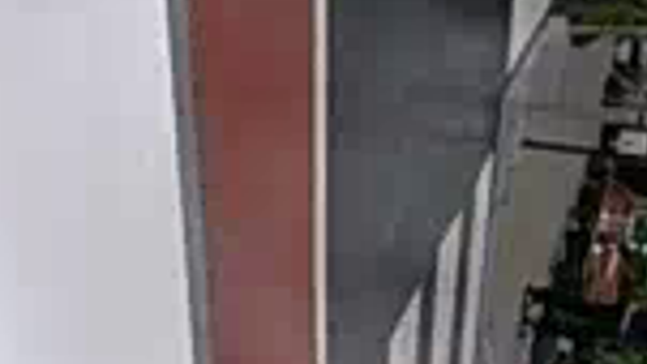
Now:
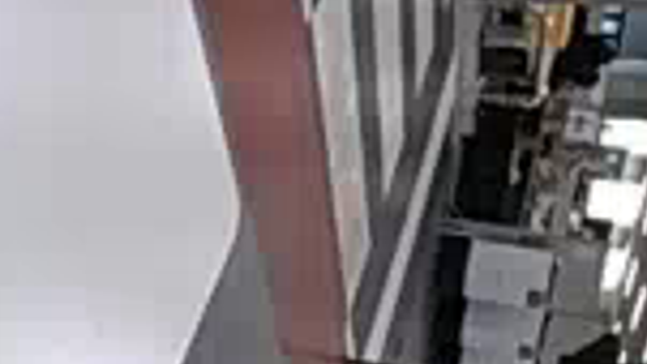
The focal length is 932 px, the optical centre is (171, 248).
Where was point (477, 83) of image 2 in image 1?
out of view
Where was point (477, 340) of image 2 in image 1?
out of view
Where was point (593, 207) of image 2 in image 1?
out of view
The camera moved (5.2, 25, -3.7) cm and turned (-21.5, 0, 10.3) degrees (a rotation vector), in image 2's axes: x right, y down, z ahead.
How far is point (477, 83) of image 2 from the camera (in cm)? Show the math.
Match in image 1: out of view, so can't triangulate
Depth ≈ 873.1 cm
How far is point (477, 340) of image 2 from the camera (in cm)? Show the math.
Match in image 1: out of view, so can't triangulate
Depth ≈ 869.8 cm
